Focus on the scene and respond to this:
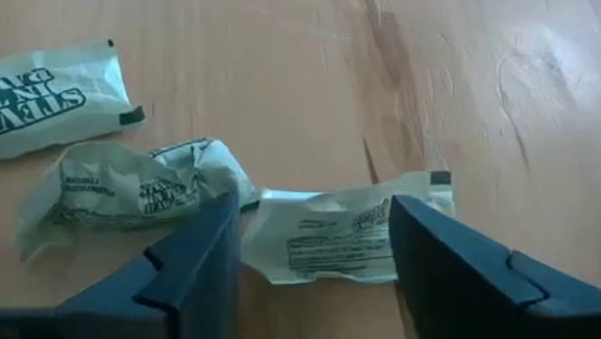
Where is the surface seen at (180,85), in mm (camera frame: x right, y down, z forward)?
(-33, -23, 120)

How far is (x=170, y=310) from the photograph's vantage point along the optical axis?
61 mm

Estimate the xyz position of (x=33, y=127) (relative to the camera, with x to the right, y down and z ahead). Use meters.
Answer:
(-0.058, -0.009, 0.095)

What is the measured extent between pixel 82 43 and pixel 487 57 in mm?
131

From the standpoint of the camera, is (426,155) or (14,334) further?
(426,155)

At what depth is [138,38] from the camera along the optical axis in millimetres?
122

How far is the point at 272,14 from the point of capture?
0.14 meters

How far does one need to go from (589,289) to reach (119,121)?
96mm

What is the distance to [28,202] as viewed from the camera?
0.09 meters

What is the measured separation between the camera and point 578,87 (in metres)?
0.17

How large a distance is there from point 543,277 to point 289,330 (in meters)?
0.06

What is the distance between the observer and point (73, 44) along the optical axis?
11.5 cm

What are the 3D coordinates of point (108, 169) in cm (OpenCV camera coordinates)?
(-4.1, 0.0, 9.6)

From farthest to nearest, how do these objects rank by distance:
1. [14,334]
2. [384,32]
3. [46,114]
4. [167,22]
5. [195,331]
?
[384,32] → [167,22] → [46,114] → [195,331] → [14,334]

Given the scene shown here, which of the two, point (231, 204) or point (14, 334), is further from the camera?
point (231, 204)

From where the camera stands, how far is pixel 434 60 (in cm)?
15.2

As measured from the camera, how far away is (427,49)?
0.15 metres

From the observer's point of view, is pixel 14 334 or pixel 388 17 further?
pixel 388 17

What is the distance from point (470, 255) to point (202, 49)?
9.0cm

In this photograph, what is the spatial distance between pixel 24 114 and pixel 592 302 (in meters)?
0.11

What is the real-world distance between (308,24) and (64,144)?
0.08 m

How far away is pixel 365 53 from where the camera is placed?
0.472 feet

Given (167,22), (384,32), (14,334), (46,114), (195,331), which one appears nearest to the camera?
(14,334)
